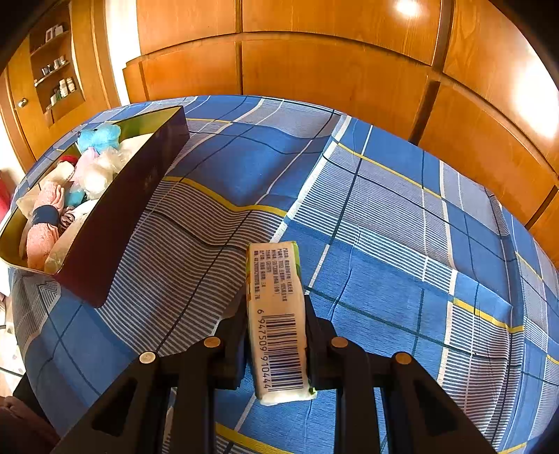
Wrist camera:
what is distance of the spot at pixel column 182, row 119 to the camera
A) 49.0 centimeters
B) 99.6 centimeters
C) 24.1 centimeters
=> C) 24.1 centimeters
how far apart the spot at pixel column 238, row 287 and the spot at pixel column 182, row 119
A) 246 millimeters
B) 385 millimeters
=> A) 246 millimeters
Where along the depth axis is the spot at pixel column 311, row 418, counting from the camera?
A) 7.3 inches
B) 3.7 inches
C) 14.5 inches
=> B) 3.7 inches
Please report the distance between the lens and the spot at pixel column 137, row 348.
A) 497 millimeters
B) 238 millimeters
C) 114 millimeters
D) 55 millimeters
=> C) 114 millimeters
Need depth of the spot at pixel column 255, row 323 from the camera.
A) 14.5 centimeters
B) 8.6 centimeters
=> B) 8.6 centimeters
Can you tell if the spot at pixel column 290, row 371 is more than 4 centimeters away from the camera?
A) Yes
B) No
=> A) Yes
